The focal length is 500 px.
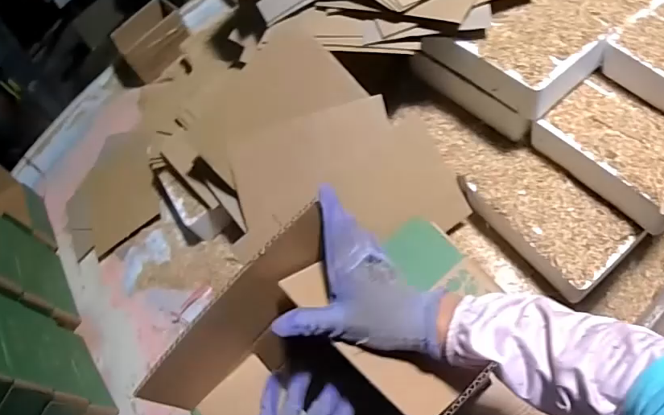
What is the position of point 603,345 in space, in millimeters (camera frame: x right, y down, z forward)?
(186, 94, 296)

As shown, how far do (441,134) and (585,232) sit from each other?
0.267 meters

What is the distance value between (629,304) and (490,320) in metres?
0.606

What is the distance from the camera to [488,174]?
690mm

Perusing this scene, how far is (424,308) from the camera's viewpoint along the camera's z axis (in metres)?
0.376

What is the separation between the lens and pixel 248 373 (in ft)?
1.585

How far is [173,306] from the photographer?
2.702 feet

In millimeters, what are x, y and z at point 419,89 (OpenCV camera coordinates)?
(135, -194, 790)

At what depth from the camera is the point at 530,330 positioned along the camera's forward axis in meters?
0.327

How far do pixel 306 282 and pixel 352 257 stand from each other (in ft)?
0.173

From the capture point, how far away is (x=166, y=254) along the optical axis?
885 millimetres

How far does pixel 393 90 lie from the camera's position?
0.801 m

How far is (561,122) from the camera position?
2.053 ft

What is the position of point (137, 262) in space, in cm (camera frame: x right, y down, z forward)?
(-37.8, 8.8, 89.5)

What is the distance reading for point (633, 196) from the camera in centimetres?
59.7
